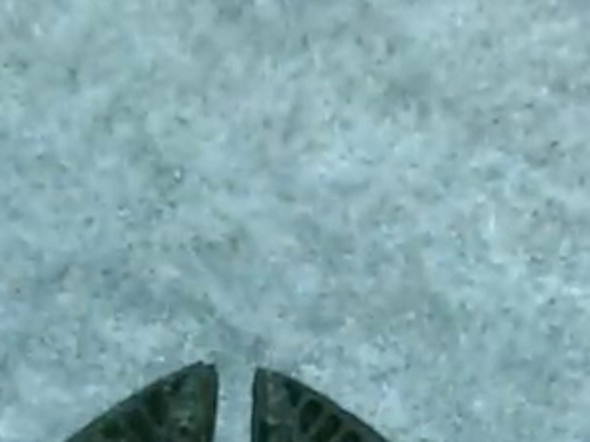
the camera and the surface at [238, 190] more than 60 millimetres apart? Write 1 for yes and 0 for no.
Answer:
1
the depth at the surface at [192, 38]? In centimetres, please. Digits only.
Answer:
14.1
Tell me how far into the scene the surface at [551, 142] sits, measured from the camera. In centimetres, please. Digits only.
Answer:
14.1
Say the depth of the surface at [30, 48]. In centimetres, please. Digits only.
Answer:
14.0
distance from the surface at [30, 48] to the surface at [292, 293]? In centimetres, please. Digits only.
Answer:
5.6
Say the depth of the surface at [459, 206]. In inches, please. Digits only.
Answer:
5.5
